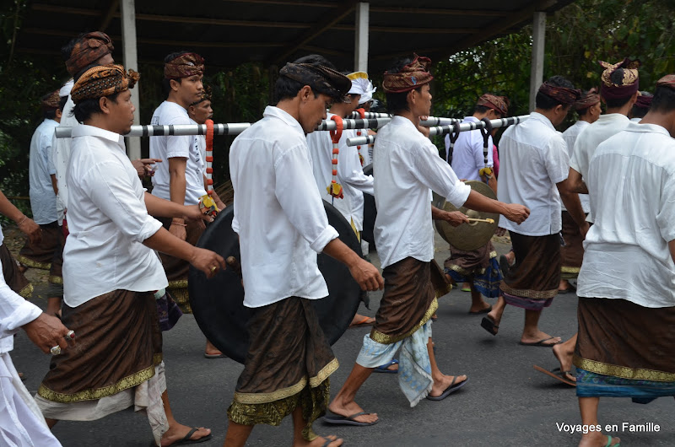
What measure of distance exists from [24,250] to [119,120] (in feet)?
10.8

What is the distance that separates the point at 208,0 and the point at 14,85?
349 cm

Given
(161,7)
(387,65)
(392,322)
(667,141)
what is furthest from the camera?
(387,65)

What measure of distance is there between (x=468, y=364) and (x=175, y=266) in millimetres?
2004

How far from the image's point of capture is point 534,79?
904cm

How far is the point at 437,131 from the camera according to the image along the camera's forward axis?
15.1 ft

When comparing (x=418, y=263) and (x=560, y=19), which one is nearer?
(x=418, y=263)

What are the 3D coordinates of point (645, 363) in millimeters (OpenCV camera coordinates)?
(1407, 639, 3176)

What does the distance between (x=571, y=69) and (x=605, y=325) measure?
8.59 metres

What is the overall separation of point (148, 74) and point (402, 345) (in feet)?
24.4

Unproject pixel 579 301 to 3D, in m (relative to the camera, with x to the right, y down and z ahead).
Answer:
(1.17, 0.38, 3.37)

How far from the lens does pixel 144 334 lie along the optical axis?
3045 mm

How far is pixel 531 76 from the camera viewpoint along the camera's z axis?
9.08m

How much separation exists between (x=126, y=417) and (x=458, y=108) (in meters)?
9.26

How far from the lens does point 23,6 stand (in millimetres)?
7539

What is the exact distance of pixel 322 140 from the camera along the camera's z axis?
17.1 ft

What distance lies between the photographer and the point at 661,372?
10.4ft

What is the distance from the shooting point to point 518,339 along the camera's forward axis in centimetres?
506

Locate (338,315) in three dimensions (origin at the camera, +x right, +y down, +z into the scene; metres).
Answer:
(0.01, 0.48, 3.64)

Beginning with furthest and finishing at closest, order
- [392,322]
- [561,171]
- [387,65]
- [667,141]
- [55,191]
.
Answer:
[387,65] > [55,191] > [561,171] > [392,322] > [667,141]

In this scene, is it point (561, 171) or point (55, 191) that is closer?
point (561, 171)

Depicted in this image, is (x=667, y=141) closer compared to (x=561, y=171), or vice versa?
(x=667, y=141)

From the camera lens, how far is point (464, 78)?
12.1 m
